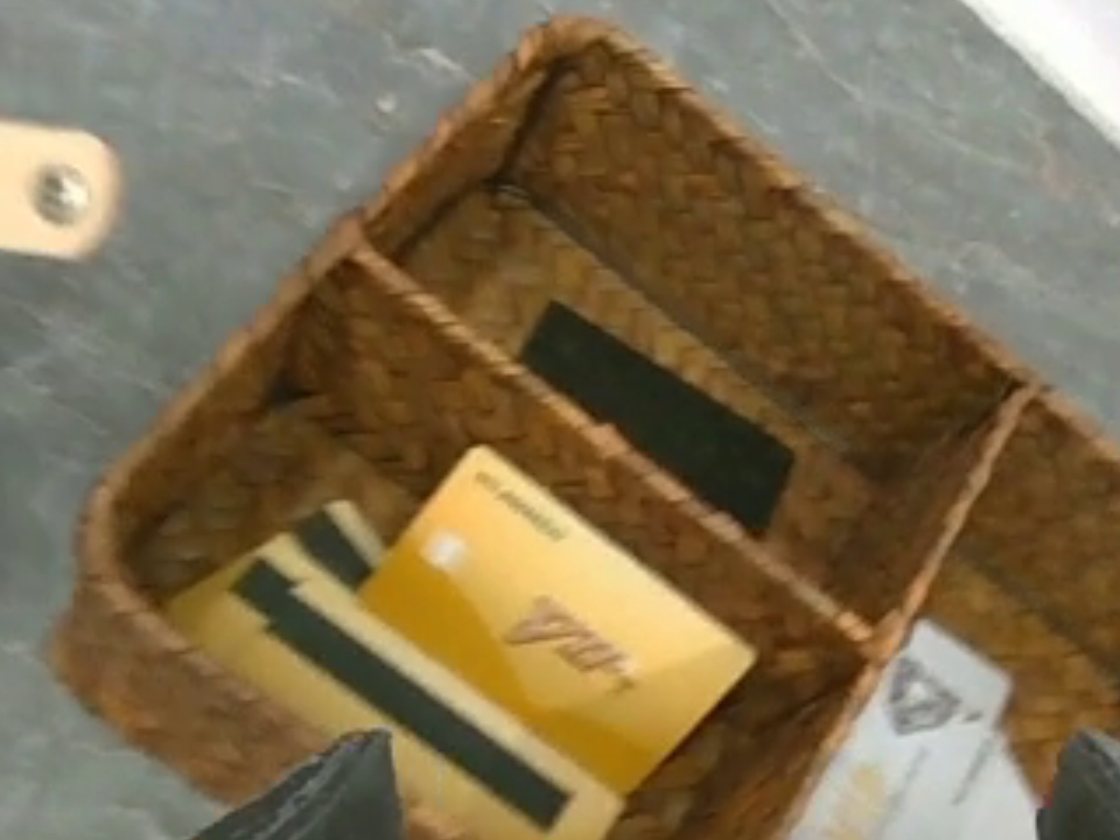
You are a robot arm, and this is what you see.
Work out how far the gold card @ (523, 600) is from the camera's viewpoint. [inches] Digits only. 14.5
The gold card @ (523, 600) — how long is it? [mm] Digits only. 85
